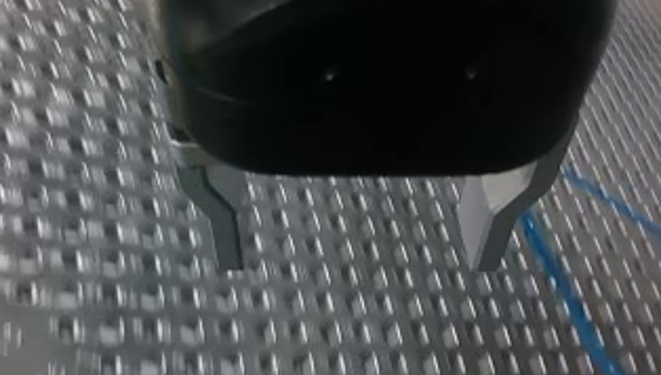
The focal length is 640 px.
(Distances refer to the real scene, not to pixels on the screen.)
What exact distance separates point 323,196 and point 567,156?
18.2cm

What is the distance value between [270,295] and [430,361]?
0.073 m

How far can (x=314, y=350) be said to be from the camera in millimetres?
248

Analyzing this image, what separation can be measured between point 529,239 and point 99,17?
0.245m

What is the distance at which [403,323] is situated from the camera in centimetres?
27.3

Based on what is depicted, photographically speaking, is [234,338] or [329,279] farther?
[329,279]

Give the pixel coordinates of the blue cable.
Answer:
(584, 321)

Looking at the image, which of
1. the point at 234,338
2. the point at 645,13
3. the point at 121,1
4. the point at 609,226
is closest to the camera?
the point at 234,338

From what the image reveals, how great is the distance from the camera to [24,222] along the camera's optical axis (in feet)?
0.766

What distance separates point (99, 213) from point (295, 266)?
0.268 feet

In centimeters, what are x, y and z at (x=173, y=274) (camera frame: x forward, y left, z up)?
(24.4, 6.1, -3.4)

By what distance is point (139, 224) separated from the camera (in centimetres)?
25.2

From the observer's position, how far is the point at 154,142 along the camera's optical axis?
281 millimetres

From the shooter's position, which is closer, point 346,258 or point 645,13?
point 346,258

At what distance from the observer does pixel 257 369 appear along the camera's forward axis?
234mm

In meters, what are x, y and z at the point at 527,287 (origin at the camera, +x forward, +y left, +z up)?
(0.317, -0.097, -0.049)

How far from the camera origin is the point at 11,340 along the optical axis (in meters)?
0.206

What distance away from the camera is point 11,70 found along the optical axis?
274 millimetres
